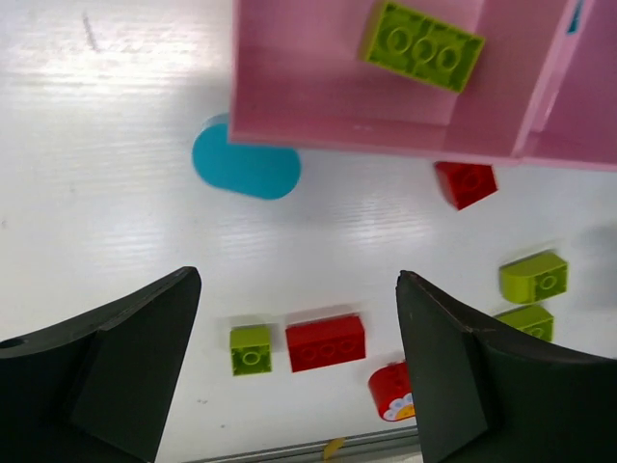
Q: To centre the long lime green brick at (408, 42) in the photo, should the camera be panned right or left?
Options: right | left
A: right
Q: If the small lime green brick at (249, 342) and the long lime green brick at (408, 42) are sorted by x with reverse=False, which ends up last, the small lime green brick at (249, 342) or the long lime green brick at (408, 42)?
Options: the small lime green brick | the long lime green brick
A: the long lime green brick
